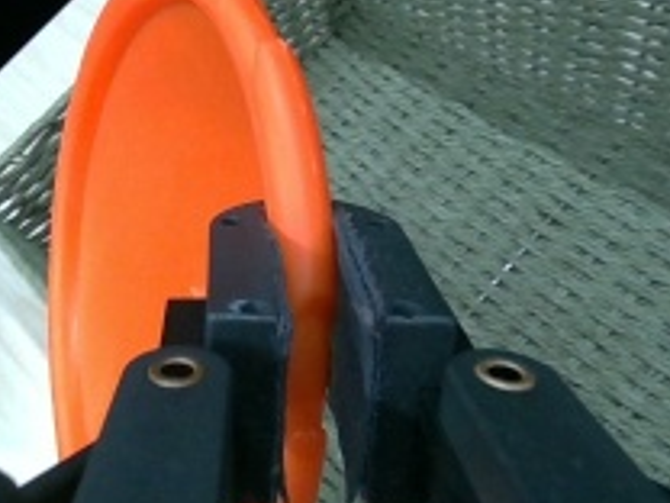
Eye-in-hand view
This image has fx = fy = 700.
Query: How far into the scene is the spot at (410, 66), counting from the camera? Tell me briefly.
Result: Its depth is about 42.5 centimetres.
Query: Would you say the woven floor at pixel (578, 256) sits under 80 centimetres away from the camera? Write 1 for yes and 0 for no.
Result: 1
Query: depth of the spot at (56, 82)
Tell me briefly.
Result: Somewhere near 51.1 centimetres.
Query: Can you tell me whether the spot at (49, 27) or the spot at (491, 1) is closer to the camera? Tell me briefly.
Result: That's the spot at (491, 1).
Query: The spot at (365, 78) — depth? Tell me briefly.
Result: Somewhere near 42.9 centimetres.
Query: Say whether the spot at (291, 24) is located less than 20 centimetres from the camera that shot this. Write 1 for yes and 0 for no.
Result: 0
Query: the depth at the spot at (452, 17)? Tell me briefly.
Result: I'd say 39.7 centimetres.
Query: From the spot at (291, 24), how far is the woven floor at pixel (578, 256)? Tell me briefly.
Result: It comes to 20.7 centimetres.
